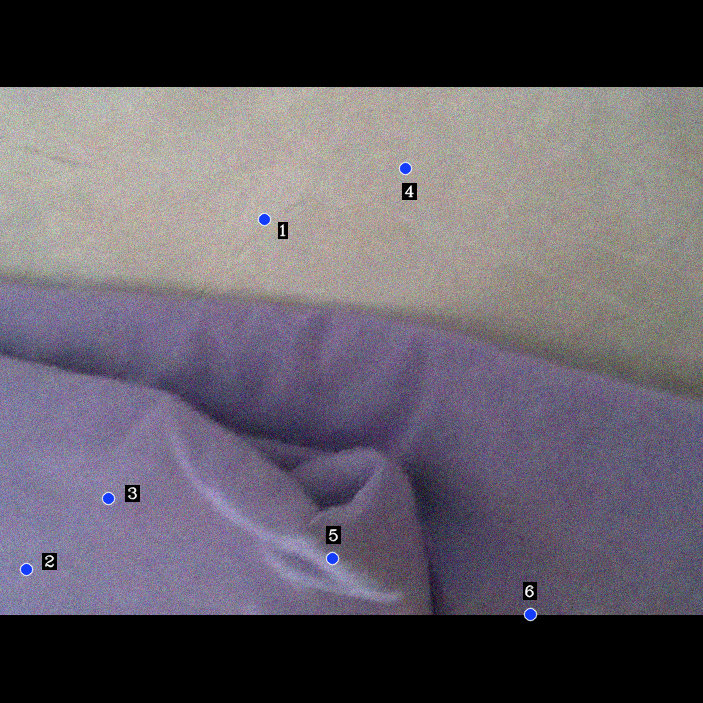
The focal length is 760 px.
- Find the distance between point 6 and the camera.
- approx. 105 mm
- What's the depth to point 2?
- approx. 140 mm
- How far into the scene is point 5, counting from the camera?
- approx. 104 mm
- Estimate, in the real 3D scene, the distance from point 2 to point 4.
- approx. 102 mm
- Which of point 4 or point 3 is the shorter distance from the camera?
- point 4
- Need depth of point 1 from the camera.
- approx. 120 mm
